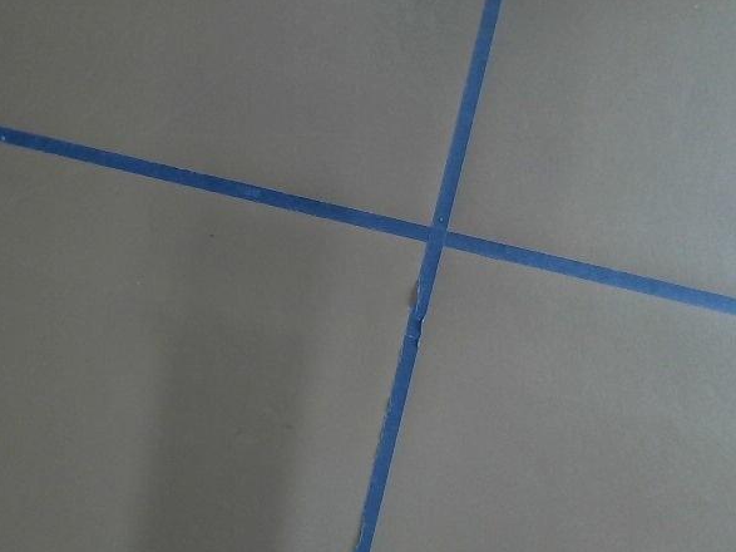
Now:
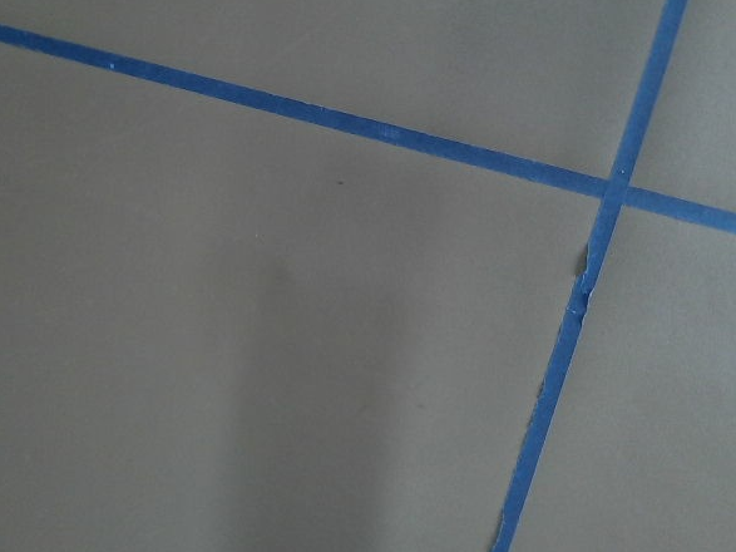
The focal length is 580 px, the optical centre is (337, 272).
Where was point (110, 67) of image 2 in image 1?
[1, 139]
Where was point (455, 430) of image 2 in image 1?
[319, 446]
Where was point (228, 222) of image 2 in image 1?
[112, 273]
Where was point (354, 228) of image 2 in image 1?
[224, 274]
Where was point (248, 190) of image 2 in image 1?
[130, 244]
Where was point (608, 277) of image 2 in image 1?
[436, 306]
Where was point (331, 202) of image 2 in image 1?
[204, 252]
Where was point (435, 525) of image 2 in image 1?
[306, 532]
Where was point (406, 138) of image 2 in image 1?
[266, 196]
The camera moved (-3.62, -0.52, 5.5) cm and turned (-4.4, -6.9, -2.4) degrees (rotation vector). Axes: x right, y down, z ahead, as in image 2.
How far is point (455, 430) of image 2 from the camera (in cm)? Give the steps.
Same point in image 1: (319, 446)
Lens distortion: small
With the camera's turn undone = (319, 446) rotated by (4.4, 6.9, 2.4) degrees = (382, 399)
Parallax in x = 382 - 455 = -73 px
Pixels from centre = 382 - 337 = 45 px
Depth = (focal length · move right - pixels from centre · move ahead) / parallax = (580 · (-3.62) - 45 · 5.5) / (-73) = (-2099.6 - 247.5) / (-73) = -2347.1 / (-73) = 32.2 cm
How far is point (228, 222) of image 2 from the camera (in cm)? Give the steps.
Same point in image 1: (112, 273)
Lens distortion: small
With the camera's turn undone = (112, 273) rotated by (4.4, 6.9, 2.4) degrees = (190, 221)
Parallax in x = 190 - 228 = -38 px
Pixels from centre = 190 - 337 = -147 px
Depth = (focal length · move right - pixels from centre · move ahead) / parallax = (580 · (-3.62) - (-147) · 5.5) / (-38) = (-2099.6 - (-808.5)) / (-38) = -1291.1 / (-38) = 34.0 cm
